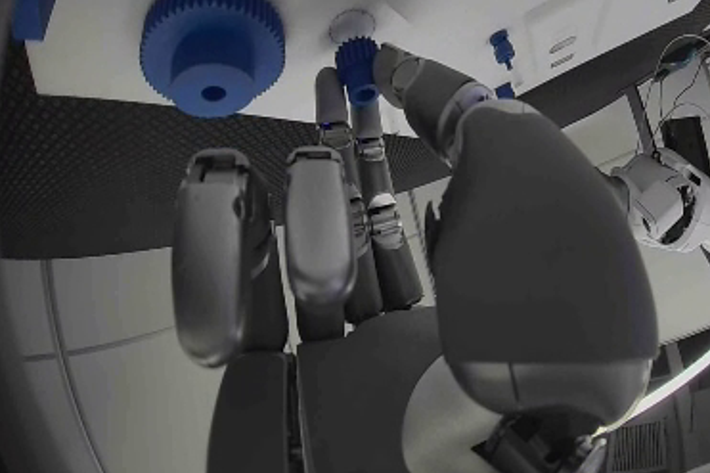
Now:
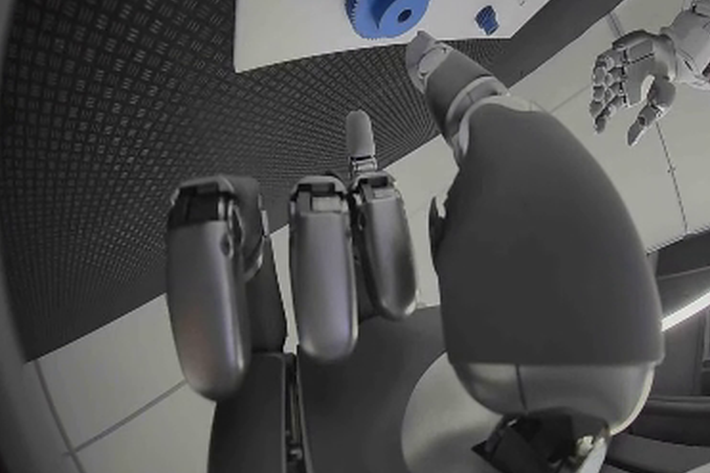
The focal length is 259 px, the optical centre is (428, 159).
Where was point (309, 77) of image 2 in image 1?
[137, 121]
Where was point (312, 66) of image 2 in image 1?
[138, 109]
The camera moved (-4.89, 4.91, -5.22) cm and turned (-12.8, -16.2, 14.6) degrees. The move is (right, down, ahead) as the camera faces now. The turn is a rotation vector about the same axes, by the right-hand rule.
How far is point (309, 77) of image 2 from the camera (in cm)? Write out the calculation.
Match in image 1: (137, 121)
Lens distortion: too large to triangulate
Estimated depth ≈ 19.0 cm
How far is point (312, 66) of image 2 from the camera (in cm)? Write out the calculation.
Match in image 1: (138, 109)
Lens distortion: too large to triangulate
Estimated depth ≈ 18.1 cm
